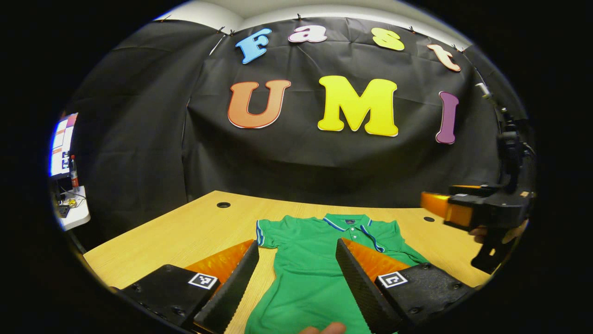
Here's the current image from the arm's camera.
### When you look at this picture and think about how far things are from the camera, which would you say is nearer, the green polo shirt at pixel (310, 260) or pixel (338, 195)?
a) pixel (338, 195)
b) the green polo shirt at pixel (310, 260)
b)

### Let me know the depth of the wooden table at pixel (185, 232).
a) 29.3 cm
b) 137.0 cm
c) 49.0 cm
d) 81.9 cm
a)

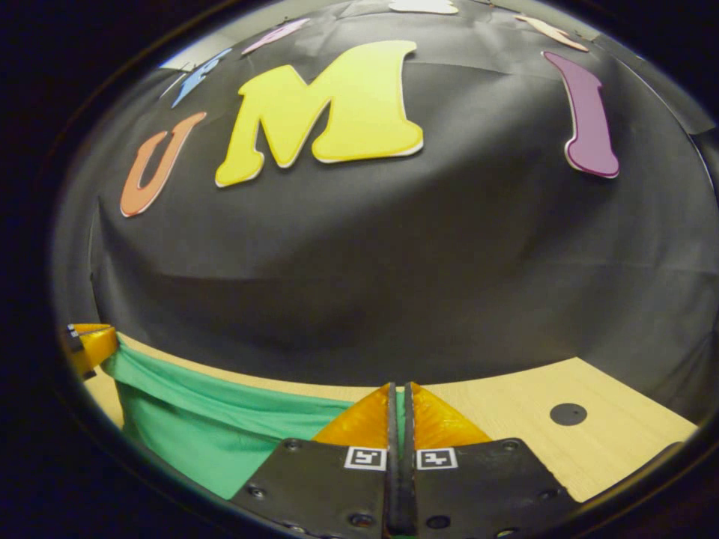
### Let me know the depth of pixel (292, 336).
a) 19.3 cm
b) 35.9 cm
c) 66.9 cm
d) 10.4 cm
b)

